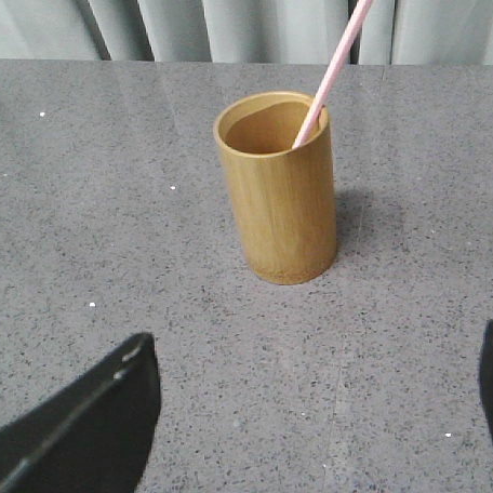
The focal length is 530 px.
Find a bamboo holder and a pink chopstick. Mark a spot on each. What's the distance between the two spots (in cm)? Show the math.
Bamboo holder: pixel (279, 184), depth ≈ 34.7 cm
Pink chopstick: pixel (338, 52), depth ≈ 34.8 cm
Gap in the image plane ≈ 9.4 cm
Depth gap = 34.8 − 34.7 = 0.1 cm
Total distance = √(gap in the image plane² + depth gap²) = √(9.4² + 0.1²) = 9.4 cm
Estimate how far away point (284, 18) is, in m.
0.69
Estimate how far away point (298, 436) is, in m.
0.34
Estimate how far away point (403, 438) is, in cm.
33.1
